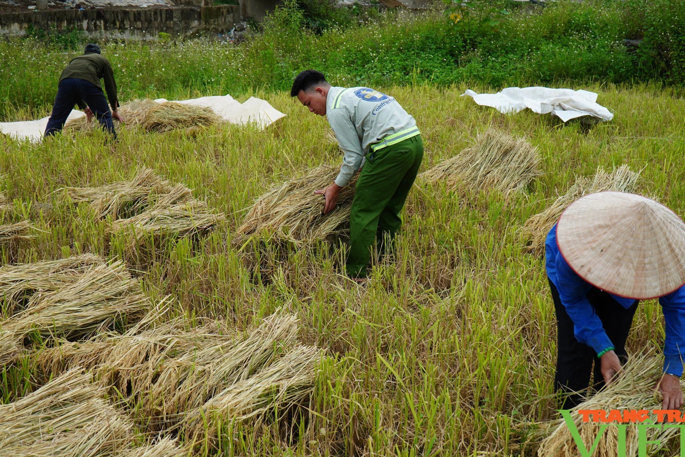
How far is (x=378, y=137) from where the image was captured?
3.72 meters

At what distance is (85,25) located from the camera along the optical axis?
19.2 m

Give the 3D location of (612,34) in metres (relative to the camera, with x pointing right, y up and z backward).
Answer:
(5.11, 3.68, -10.35)

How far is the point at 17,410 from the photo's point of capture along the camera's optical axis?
208cm

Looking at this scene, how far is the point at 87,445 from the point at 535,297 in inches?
89.1

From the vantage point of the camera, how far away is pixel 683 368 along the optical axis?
2.21 metres

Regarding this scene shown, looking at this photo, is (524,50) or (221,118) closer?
(221,118)

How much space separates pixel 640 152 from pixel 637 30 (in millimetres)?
5931

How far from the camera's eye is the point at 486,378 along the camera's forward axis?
8.10 feet

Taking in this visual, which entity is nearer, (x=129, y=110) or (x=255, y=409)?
(x=255, y=409)

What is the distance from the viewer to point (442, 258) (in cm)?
384

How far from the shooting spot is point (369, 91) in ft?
12.8

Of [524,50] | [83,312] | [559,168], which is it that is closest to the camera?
[83,312]

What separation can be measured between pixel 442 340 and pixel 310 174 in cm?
209

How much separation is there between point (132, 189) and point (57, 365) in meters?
2.22

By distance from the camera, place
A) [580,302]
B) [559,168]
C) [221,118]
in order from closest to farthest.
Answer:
[580,302], [559,168], [221,118]

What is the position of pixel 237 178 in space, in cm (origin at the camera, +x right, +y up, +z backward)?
(-96, 46, -505)

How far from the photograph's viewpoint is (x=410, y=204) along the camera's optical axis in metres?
4.64

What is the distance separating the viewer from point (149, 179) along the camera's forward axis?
464 cm

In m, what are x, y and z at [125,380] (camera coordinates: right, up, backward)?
(-0.94, -0.66, -2.37)

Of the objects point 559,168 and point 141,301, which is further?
point 559,168

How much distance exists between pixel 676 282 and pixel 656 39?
9.23 m

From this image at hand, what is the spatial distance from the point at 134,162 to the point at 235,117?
2.15m
